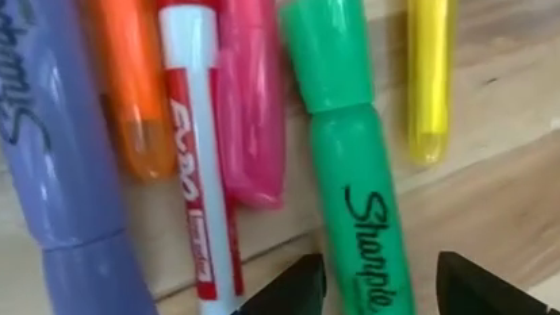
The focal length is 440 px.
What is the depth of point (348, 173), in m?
0.09
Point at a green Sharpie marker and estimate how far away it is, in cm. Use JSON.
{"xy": [355, 234], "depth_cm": 9.6}
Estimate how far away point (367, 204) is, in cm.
9.5
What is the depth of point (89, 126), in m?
0.08
